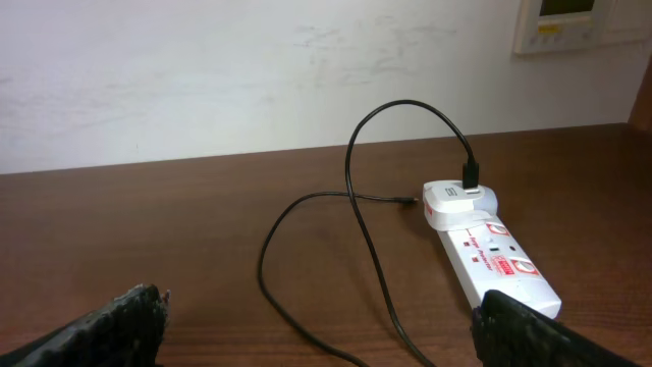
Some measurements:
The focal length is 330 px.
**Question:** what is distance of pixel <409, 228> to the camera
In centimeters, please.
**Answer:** 39.6 cm

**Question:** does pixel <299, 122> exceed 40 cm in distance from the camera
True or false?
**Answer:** true

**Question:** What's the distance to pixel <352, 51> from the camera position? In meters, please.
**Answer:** 0.553 m

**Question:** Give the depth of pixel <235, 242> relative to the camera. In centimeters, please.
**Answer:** 40.2 cm

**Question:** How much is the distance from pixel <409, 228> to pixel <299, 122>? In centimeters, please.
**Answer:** 31.0 cm

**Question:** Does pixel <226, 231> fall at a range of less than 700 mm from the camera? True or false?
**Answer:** true

